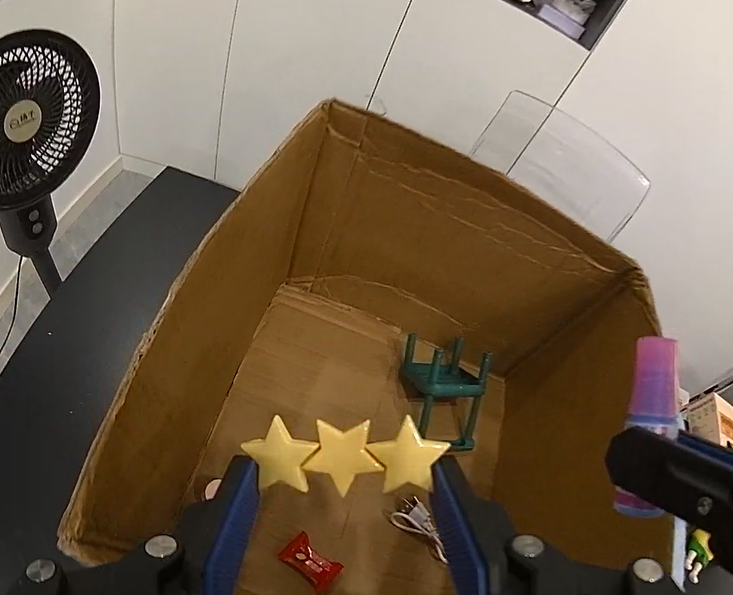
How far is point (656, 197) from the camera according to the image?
0.988m

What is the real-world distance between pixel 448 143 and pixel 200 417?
102.3 cm

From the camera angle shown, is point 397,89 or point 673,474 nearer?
point 673,474

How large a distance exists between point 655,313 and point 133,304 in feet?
1.461

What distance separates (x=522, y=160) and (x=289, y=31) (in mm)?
665

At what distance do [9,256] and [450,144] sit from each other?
4.334ft

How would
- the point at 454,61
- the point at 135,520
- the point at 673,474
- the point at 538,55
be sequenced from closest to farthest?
the point at 673,474 < the point at 135,520 < the point at 538,55 < the point at 454,61

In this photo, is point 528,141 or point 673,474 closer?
point 673,474

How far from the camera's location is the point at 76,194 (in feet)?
3.921

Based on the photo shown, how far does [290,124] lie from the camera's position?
115.1 cm

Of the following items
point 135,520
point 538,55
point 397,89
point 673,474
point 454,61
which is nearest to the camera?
point 673,474

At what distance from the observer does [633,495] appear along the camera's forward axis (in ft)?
0.306

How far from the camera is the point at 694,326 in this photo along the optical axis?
1.262m

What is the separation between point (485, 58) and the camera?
2.875ft

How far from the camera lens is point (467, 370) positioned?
0.426 metres

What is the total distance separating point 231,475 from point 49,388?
1.040 feet

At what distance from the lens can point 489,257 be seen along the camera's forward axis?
0.334m

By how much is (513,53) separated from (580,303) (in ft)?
2.626

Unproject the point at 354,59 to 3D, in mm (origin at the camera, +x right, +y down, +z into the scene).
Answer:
(-23, -614, 960)

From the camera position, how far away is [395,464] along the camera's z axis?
110mm

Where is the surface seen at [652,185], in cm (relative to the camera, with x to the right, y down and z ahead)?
(80.4, -34.5, 96.5)

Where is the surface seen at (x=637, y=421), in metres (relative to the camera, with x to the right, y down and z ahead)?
(0.083, 0.034, 0.104)

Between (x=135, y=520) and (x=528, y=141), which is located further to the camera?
(x=528, y=141)
